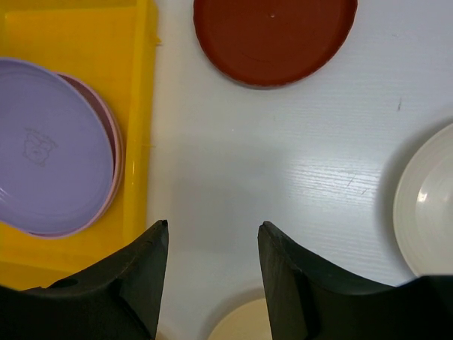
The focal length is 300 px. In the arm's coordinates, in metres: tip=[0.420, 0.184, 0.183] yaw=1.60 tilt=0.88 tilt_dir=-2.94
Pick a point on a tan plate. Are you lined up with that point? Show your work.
Tan plate: pixel (241, 335)
Where the gripper would land if it went straight down: (250, 203)
Offset right in the picture ~ -0.011 m
Offset up in the picture ~ -0.153 m
Picture right, in the arm's axes = (cos(yaw), sin(yaw)) = (cos(1.60), sin(1.60)) = (-0.029, 1.000)
Picture up, in the arm's axes = (-sin(yaw), cos(yaw)) = (-1.000, -0.029)
Move = offset right * picture right + offset up * picture up = -0.011 * (-0.029, 1.000) + (-0.153) * (-1.000, -0.029) = (0.153, -0.007) m
New position = tip + move = (0.420, 0.184) + (0.153, -0.007) = (0.573, 0.177) m
Distance to move = sqrt(0.153**2 + (-0.007)**2) = 0.153 m
Lined up (within 0.02 m)? 0.153 >= 0.02, so no
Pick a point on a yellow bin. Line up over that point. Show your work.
Yellow bin: pixel (102, 41)
Where the gripper would land if it went straight down: (250, 203)
Offset right in the picture ~ -0.183 m
Offset up in the picture ~ 0.203 m
Picture right, in the arm's axes = (cos(yaw), sin(yaw)) = (cos(1.60), sin(1.60)) = (-0.029, 1.000)
Picture up, in the arm's axes = (-sin(yaw), cos(yaw)) = (-1.000, -0.029)
Move = offset right * picture right + offset up * picture up = -0.183 * (-0.029, 1.000) + 0.203 * (-1.000, -0.029) = (-0.198, -0.189) m
New position = tip + move = (0.420, 0.184) + (-0.198, -0.189) = (0.222, -0.005) m
Distance to move = sqrt((-0.198)**2 + (-0.189)**2) = 0.274 m
Already lined up (within 0.02 m)? 0.274 >= 0.02, so no
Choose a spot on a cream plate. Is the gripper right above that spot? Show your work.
Cream plate: pixel (424, 199)
Where the gripper would land if it went straight down: (250, 203)
Offset right in the picture ~ 0.178 m
Offset up in the picture ~ 0.005 m
Picture right, in the arm's axes = (cos(yaw), sin(yaw)) = (cos(1.60), sin(1.60)) = (-0.029, 1.000)
Picture up, in the arm's axes = (-sin(yaw), cos(yaw)) = (-1.000, -0.029)
Move = offset right * picture right + offset up * picture up = 0.178 * (-0.029, 1.000) + 0.005 * (-1.000, -0.029) = (-0.010, 0.178) m
New position = tip + move = (0.420, 0.184) + (-0.010, 0.178) = (0.410, 0.362) m
Distance to move = sqrt((-0.010)**2 + 0.178**2) = 0.178 m
Lined up (within 0.02 m)? 0.178 >= 0.02, so no
